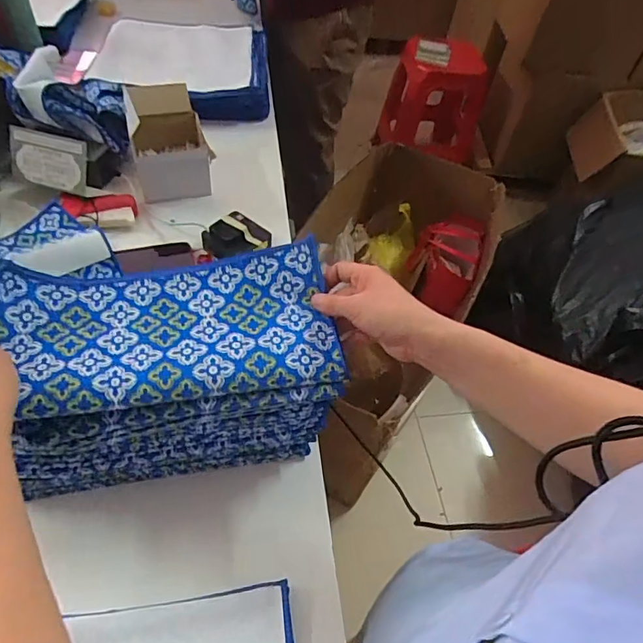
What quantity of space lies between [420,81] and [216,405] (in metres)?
2.165

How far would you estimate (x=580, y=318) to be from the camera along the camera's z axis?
1369 millimetres

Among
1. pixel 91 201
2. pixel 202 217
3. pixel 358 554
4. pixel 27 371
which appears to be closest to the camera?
pixel 27 371

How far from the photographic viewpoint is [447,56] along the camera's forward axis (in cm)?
211.1

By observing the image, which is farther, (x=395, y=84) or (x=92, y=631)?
(x=395, y=84)

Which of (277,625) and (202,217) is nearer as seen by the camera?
(277,625)

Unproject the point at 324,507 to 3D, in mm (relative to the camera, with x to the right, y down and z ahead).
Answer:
(3, 195, 506)

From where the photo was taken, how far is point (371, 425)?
0.972m

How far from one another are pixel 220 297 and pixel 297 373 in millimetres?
112

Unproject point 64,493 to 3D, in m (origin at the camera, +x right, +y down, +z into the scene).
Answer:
(-0.260, 0.174, 0.482)

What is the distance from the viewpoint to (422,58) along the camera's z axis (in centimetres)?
207.3

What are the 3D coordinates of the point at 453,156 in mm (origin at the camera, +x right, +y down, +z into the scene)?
(700, -878, 2628)

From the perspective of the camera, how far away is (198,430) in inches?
16.87

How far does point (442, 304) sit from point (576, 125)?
1121 mm

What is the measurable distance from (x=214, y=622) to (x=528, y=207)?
7.387 ft

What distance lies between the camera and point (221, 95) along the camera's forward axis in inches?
35.41

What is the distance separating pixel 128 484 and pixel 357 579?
2.956 feet

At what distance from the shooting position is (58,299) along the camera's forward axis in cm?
43.5

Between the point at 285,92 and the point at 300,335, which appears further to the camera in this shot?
the point at 285,92

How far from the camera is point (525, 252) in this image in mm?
1592

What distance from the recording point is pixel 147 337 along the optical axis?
1.379ft

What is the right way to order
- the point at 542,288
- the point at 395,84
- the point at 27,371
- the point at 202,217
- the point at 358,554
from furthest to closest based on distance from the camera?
the point at 395,84 > the point at 542,288 > the point at 358,554 > the point at 202,217 > the point at 27,371

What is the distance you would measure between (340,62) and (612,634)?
1424 millimetres
